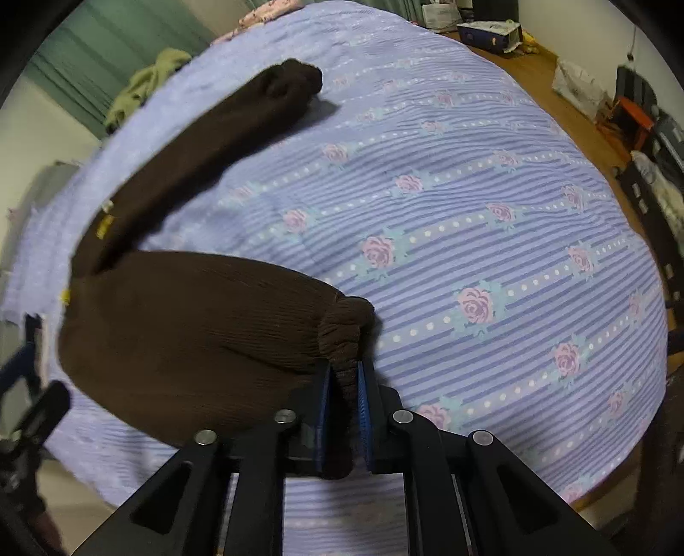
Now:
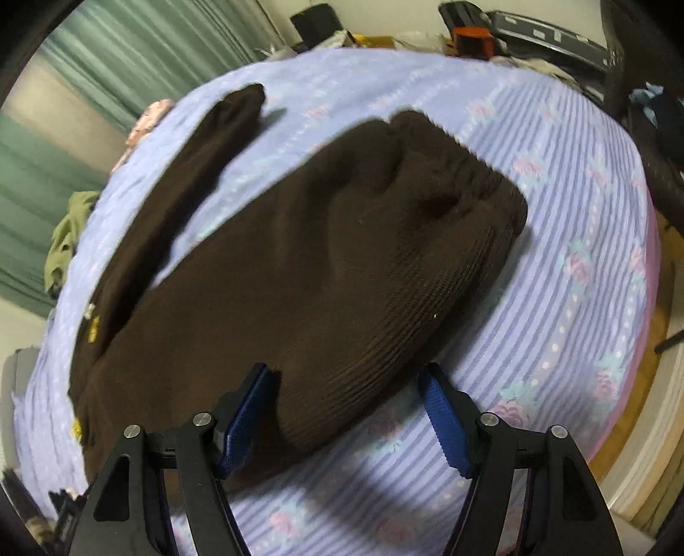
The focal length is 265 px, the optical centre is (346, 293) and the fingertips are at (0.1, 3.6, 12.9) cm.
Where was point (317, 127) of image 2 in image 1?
[321, 175]
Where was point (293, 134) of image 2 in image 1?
[299, 168]
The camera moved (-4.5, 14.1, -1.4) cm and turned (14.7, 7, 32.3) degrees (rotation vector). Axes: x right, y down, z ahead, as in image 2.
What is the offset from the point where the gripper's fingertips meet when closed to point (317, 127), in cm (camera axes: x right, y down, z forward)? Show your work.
Match in image 1: (321, 175)
Lens distortion: too large to triangulate
Depth ≈ 20.4 cm
Right of the camera ≈ -2.6 cm
Down from the camera ≈ -15.0 cm
From the fingertips = (right, down, depth) − fingertips = (-2.6, -15.0, 20.4) − (0.1, 3.6, 12.9) = (-2.7, -18.6, 7.5) cm
Between the fingers? no
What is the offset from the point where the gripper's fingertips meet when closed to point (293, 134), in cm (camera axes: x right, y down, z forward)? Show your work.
Match in image 1: (299, 168)
Lens distortion: too large to triangulate
Depth ≈ 21.2 cm
Right of the camera ≈ -5.0 cm
Down from the camera ≈ -14.9 cm
From the fingertips = (right, down, depth) − fingertips = (-5.0, -14.9, 21.2) − (0.1, 3.6, 12.9) = (-5.1, -18.5, 8.3) cm
Between the fingers? no
